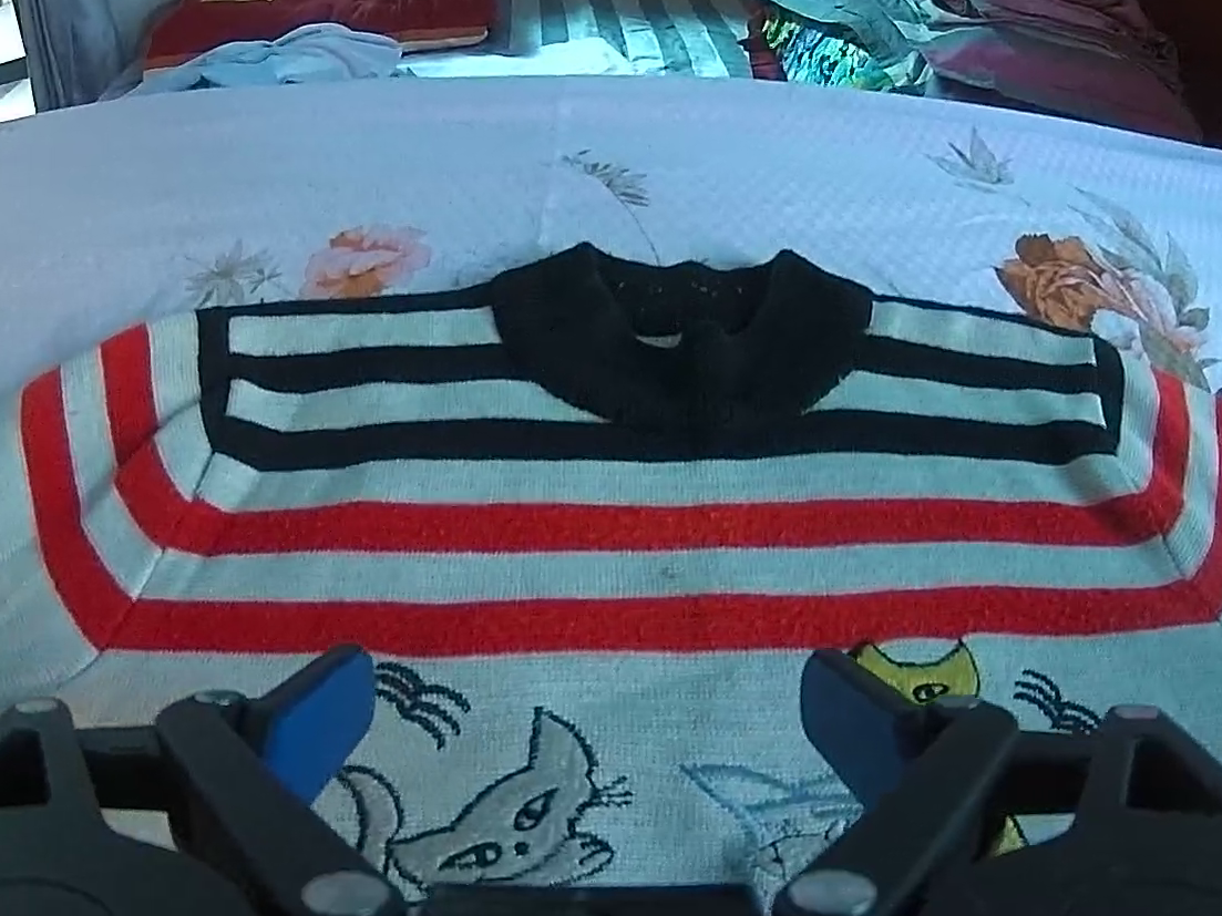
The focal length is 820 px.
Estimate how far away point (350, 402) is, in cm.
29.2
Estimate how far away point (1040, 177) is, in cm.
43.9
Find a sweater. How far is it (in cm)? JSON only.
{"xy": [589, 497], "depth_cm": 26.6}
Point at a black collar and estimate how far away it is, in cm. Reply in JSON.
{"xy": [768, 338], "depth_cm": 31.6}
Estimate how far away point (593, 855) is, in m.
0.19
